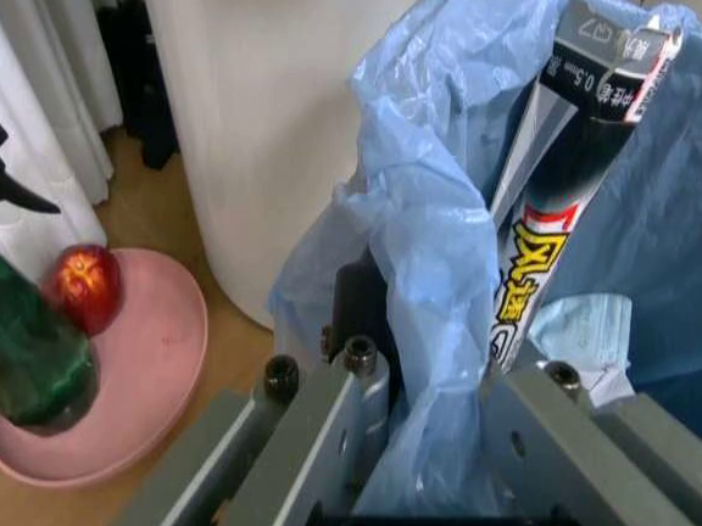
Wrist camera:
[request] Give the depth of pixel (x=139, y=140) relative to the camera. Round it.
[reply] ~61 cm
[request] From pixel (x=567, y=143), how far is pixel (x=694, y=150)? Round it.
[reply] ~8 cm
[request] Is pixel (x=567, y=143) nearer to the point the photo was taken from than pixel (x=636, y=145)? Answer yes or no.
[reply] Yes
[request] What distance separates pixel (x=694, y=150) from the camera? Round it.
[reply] ~18 cm
